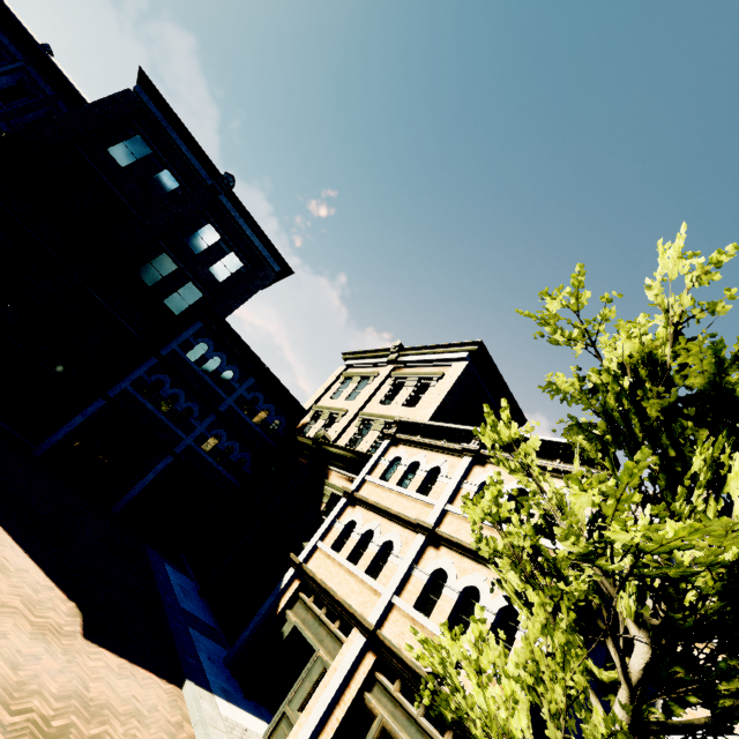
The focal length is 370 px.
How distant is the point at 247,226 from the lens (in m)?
21.2

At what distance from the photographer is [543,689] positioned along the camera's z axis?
433 cm

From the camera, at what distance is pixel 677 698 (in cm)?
488

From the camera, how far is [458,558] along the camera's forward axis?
9.42 metres

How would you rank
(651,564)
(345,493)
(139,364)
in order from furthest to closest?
1. (139,364)
2. (345,493)
3. (651,564)

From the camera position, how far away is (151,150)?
18.7 metres

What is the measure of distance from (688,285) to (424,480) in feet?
30.6

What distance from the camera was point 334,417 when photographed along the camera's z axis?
69.1ft

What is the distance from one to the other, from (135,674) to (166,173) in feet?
68.4

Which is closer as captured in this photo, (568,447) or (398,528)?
(568,447)

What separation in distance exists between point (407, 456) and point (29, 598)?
10.3 m

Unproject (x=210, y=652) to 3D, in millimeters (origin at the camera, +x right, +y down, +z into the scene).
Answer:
(-4710, 8409, 10961)

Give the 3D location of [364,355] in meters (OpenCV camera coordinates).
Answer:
(-0.34, -0.94, 24.02)

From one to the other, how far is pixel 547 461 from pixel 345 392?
1398cm

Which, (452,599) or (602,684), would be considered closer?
(602,684)

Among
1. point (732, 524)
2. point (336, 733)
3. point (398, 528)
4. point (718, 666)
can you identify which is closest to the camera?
point (732, 524)

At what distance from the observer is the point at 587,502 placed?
3609mm

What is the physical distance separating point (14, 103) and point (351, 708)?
2935 centimetres

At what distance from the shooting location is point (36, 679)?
5688 mm

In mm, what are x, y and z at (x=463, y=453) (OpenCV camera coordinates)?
(3012, 2680, 11828)

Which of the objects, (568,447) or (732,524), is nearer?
(732,524)

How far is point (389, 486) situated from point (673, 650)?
9.37 m

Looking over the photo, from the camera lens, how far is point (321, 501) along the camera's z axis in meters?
15.7
